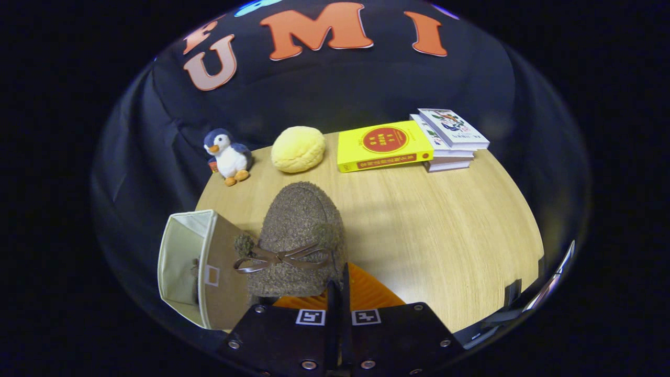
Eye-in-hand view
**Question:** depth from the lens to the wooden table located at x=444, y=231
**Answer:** 32.9 cm

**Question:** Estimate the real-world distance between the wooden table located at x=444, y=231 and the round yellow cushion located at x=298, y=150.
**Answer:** 43.6 cm

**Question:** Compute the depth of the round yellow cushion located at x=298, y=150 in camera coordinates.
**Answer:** 44.6 cm

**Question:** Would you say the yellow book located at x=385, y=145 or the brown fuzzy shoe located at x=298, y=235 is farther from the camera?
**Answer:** The yellow book

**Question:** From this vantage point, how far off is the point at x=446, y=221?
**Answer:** 34.3 cm

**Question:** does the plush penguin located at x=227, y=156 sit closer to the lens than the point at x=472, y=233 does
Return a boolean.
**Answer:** False

